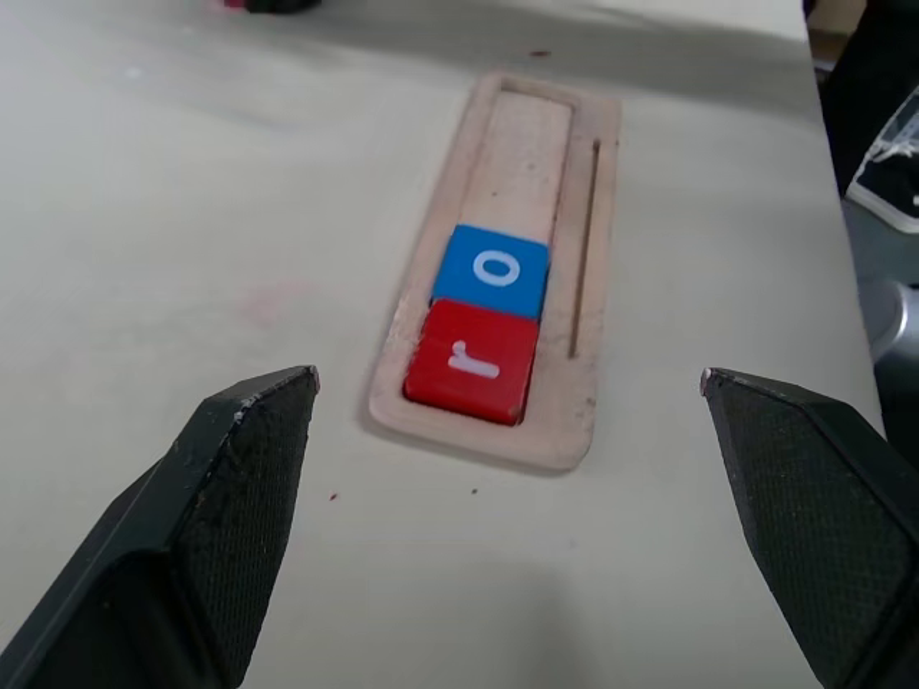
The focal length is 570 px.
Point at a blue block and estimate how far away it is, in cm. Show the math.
Location: (493, 272)
Edges: (443, 261), (545, 280)
Apparent size = √((545 − 443)² + (280 − 261)²) = 104 px
Real size ≈ 3.1 cm
Depth = focal length × real size ÷ apparent size = 570 × 3.1 ÷ 104 = 17.0 cm
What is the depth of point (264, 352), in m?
0.159
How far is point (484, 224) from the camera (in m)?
0.188
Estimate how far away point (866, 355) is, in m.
0.183
